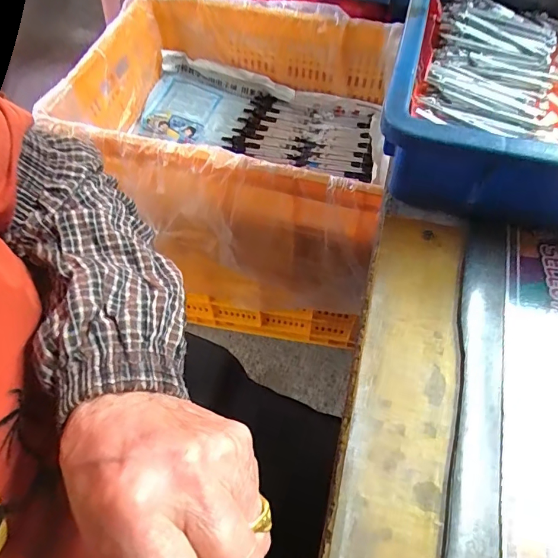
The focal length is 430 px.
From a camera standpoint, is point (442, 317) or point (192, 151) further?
point (192, 151)

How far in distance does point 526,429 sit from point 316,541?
0.254m

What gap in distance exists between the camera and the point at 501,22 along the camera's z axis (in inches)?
14.57

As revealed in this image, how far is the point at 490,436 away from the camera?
0.747ft

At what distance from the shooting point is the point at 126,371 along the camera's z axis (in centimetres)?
20.9

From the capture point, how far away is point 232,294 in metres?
0.714

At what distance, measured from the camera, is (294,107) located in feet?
2.521

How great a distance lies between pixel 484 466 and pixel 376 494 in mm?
58

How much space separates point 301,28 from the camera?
0.673 m

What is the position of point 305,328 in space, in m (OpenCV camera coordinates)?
(0.056, 0.103, 0.909)

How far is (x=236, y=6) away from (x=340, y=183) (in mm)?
417

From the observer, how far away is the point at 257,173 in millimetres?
509

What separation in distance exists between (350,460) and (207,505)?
88 millimetres

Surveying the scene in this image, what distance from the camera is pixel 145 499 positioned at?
0.148 m

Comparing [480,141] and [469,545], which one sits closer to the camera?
[469,545]

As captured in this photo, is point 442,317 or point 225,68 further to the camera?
point 225,68

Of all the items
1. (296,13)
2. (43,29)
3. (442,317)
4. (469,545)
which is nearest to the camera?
(469,545)

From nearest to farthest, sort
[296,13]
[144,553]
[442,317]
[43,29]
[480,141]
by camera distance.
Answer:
[144,553] < [480,141] < [442,317] < [296,13] < [43,29]

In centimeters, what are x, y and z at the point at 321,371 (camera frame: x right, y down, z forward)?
(9.1, 19.7, 92.3)

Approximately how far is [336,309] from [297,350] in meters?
0.307

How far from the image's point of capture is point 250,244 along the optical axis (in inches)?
25.07

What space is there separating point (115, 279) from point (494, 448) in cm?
22.4

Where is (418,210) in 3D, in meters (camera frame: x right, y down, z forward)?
(0.100, -0.049, 0.310)
